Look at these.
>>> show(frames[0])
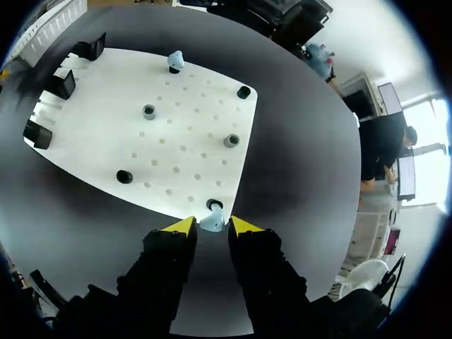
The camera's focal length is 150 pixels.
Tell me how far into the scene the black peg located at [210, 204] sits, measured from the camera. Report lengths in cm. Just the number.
12.6
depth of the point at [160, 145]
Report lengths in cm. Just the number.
12.4
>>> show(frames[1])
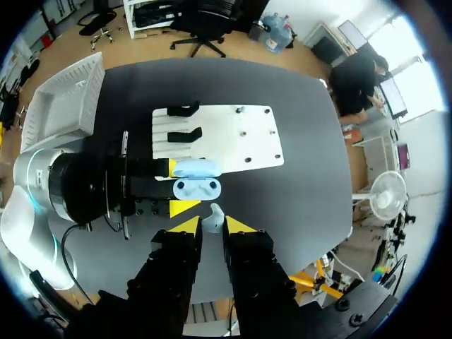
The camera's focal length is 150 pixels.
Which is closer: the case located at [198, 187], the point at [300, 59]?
case located at [198, 187]
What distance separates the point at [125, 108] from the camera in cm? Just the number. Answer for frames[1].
29.6
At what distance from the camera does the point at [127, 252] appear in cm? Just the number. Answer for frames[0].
10.5
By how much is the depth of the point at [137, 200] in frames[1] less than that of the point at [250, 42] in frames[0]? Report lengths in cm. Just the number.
3.9
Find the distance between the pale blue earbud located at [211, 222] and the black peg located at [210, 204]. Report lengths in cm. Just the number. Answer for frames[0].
2.6
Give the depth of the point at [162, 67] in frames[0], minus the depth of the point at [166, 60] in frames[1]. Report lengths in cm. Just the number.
-20.6
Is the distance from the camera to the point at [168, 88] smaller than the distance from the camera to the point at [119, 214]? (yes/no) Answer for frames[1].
No
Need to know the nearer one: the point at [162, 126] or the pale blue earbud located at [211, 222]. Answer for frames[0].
pale blue earbud located at [211, 222]
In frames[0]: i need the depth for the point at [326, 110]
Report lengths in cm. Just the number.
22.6
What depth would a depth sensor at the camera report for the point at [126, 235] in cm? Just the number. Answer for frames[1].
14.3
